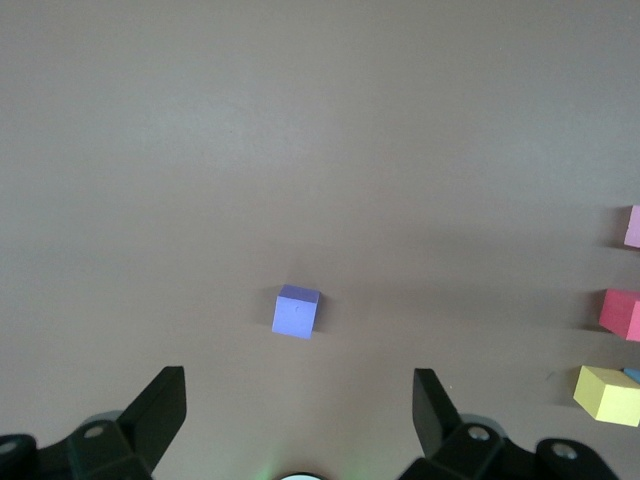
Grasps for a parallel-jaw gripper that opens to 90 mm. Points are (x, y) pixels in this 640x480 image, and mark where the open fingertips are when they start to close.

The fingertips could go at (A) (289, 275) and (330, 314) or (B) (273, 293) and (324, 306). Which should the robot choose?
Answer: B

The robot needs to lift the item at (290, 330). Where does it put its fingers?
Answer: [[272, 305], [321, 315]]

